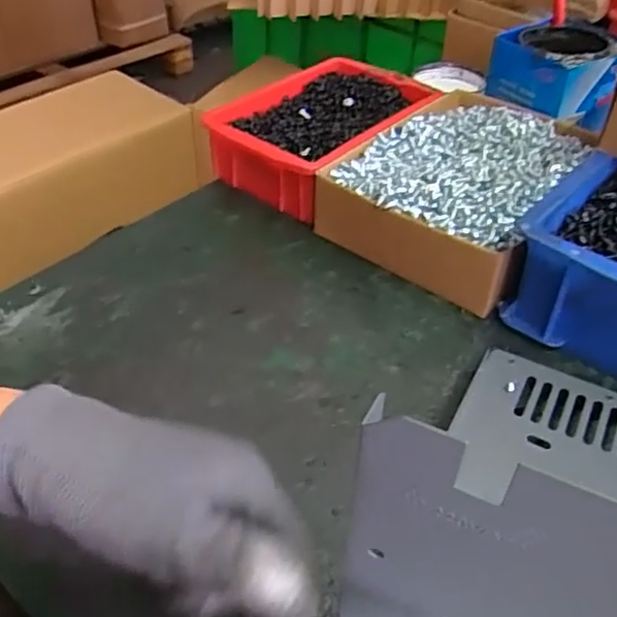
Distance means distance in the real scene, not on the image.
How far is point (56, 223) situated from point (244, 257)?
461 millimetres

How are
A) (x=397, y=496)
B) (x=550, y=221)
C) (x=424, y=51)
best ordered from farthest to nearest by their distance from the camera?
1. (x=424, y=51)
2. (x=550, y=221)
3. (x=397, y=496)

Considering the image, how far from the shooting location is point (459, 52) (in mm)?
822

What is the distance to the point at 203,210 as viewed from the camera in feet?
1.826

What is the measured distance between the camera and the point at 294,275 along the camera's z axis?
49.8 cm

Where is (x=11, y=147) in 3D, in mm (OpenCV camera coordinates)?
(-383, -208, 852)

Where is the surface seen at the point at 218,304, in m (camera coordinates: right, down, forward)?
(-0.064, -0.003, 0.472)

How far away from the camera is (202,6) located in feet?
8.332

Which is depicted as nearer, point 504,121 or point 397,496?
point 397,496

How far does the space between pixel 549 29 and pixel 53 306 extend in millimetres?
511

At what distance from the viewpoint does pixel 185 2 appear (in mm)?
2545

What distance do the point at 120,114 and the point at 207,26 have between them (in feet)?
6.306

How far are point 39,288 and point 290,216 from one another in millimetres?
203

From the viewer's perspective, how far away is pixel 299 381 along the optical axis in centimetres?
41.8

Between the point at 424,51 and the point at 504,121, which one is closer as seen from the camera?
the point at 504,121

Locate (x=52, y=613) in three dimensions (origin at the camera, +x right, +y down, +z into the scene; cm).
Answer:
(-12.8, 15.2, 33.0)

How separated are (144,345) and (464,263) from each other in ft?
0.733

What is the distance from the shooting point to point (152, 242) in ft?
1.723

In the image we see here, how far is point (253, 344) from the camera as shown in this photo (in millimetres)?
444

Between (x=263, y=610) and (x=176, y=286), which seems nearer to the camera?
(x=263, y=610)

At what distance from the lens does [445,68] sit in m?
0.772

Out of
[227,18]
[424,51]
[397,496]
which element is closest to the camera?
[397,496]

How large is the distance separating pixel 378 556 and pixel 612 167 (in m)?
0.391
